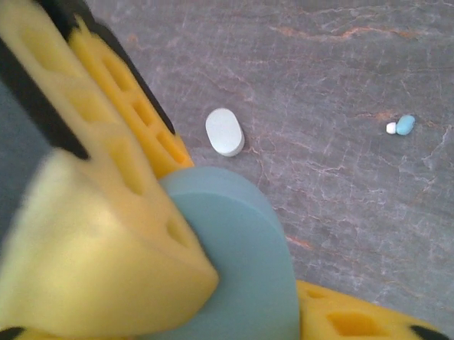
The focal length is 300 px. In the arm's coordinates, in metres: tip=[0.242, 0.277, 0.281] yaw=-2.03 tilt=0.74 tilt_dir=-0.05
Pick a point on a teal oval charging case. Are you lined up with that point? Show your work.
Teal oval charging case: at (245, 327)
Where the gripper would land if lowered vertically: (214, 293)
Offset right in the picture ≈ 0.015 m
Offset up in the picture ≈ -0.004 m
Picture right, in the arm's axes = (cos(yaw), sin(yaw)) = (cos(-2.03), sin(-2.03)) = (-0.443, -0.896)
Picture up, in the arm's axes = (-sin(yaw), cos(yaw)) = (0.896, -0.443)
Move = offset right × picture right + offset up × picture up = 0.015 × (-0.443, -0.896) + (-0.004) × (0.896, -0.443) = (-0.010, -0.012) m
Goal = tip + move = (0.242, 0.277) + (-0.010, -0.012) = (0.232, 0.265) m
Length of the move = √((-0.010)² + (-0.012)²) = 0.016 m
Lined up (within 0.02 m)? 0.016 < 0.02, so yes
